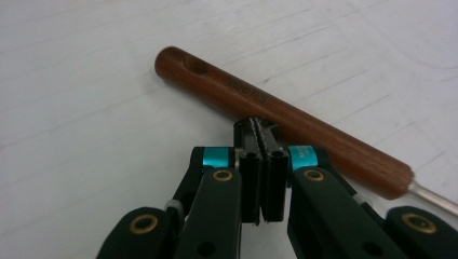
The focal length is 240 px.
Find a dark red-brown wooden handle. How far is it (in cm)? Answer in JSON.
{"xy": [281, 122], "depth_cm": 11.7}
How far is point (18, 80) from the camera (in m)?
0.15
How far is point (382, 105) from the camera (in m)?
0.16
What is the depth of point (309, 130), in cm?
12.7
